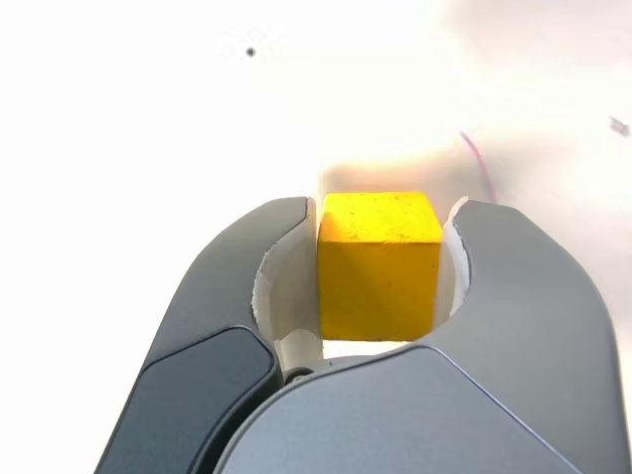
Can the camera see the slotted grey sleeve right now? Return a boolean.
False
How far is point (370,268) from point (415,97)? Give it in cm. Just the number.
7.5
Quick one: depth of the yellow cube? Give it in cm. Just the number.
11.5
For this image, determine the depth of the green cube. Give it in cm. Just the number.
Not in this picture
